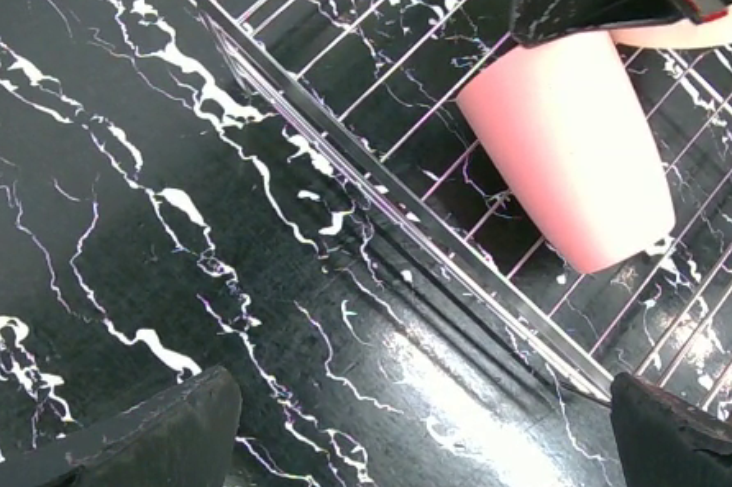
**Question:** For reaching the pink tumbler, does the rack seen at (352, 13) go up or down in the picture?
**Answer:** down

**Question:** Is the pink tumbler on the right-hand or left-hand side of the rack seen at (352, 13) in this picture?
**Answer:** right

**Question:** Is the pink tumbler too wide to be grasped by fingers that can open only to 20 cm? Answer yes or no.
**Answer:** no

